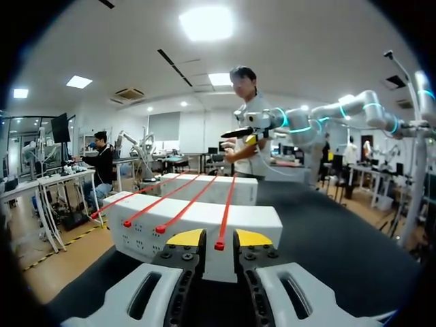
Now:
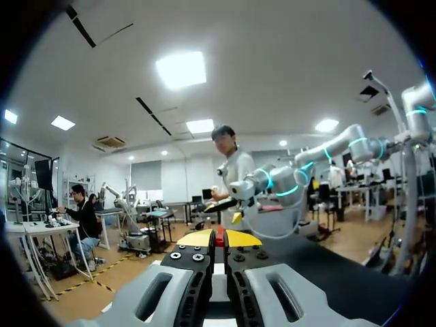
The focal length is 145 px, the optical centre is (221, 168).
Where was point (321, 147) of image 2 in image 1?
[337, 104]
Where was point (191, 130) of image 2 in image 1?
[212, 82]
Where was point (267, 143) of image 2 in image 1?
[288, 104]
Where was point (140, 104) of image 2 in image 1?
[161, 56]
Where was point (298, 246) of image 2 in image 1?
[305, 191]
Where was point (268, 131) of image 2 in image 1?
[290, 92]
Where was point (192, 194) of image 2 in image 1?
[208, 145]
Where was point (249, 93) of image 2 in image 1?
[274, 52]
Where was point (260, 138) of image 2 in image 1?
[282, 98]
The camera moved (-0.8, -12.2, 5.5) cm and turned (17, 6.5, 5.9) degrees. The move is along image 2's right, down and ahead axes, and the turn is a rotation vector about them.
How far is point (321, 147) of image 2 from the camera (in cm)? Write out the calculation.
Same point in image 1: (337, 104)
Lens distortion: too large to triangulate
Depth ~ 70.6 cm
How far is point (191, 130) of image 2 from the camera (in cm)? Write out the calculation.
Same point in image 1: (212, 82)
Lens distortion: too large to triangulate
Depth ~ 340.1 cm
